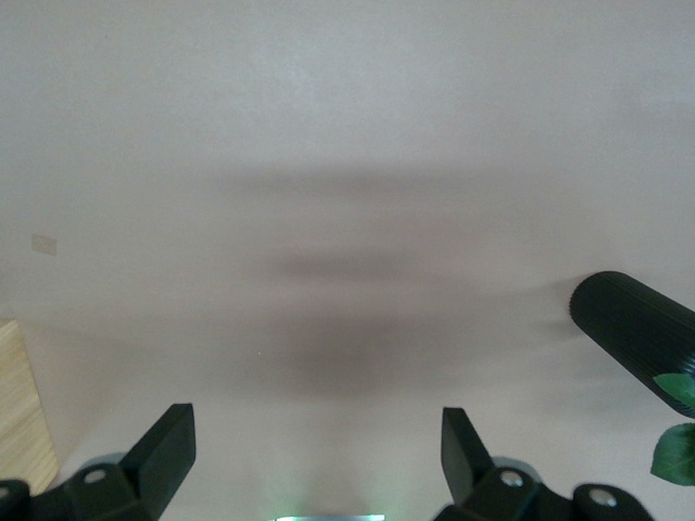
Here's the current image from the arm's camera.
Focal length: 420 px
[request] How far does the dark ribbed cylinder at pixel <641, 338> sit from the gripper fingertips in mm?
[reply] 429 millimeters
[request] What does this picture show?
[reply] It shows a pale, mostly empty surface with two black gripper fingers at the bottom, a dark ribbed cylinder and green leaves on the right, and a piece of light wood-grained material on the left.
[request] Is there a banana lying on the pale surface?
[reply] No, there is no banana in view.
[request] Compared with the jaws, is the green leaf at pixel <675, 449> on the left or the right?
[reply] Right
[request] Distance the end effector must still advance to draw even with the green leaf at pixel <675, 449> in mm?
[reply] 176 millimeters
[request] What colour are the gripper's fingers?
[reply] The gripper's fingers are black.
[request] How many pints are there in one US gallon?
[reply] 8 pints
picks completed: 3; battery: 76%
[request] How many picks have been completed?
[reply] 3 picks
